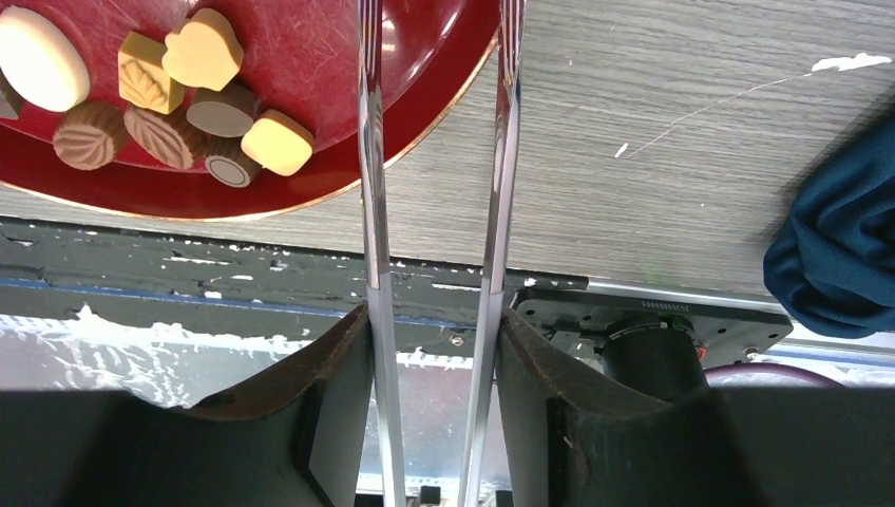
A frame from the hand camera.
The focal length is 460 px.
the red plate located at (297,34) side relative to gripper (left/right): left
